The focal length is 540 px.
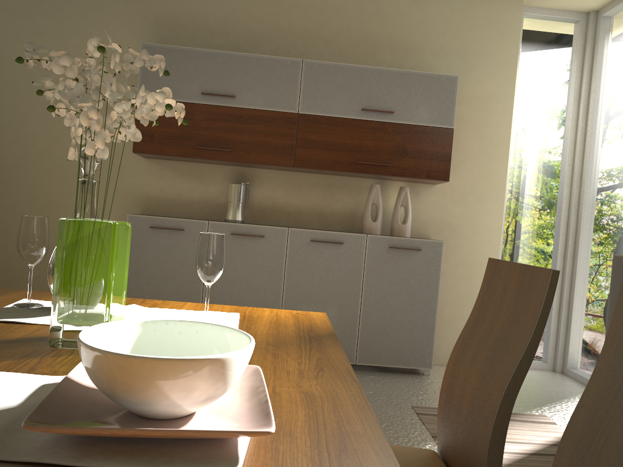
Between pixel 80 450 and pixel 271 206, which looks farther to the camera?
pixel 271 206

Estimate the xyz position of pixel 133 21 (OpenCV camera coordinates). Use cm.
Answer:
(-137, -164, 416)

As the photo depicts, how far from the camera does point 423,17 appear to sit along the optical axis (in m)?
4.29

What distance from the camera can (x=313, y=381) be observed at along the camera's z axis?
962 mm

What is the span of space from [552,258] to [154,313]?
394 cm

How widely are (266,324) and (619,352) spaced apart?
2.75 feet

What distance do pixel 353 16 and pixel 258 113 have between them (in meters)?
1.17

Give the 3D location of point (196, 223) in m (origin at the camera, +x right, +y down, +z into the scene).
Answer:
(-0.83, -0.07, 3.90)

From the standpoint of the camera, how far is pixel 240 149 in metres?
3.90

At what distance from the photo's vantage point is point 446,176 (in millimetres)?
3992

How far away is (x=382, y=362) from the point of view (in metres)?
4.00

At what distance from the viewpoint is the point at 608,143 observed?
4156 mm

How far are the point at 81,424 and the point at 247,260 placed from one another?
3.28 m

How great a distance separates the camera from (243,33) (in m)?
4.22

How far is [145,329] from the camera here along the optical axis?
825 mm

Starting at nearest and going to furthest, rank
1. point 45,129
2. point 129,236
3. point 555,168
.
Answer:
1. point 129,236
2. point 45,129
3. point 555,168

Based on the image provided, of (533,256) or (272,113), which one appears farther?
(533,256)

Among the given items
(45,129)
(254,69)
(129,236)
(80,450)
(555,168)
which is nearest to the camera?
(80,450)

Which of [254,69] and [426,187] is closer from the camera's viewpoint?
[254,69]

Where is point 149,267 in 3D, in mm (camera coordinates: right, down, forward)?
(-1167, 247, 3883)

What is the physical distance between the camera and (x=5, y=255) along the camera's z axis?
4155 millimetres

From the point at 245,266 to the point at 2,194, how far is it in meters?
1.98

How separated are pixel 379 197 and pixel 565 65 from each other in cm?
199
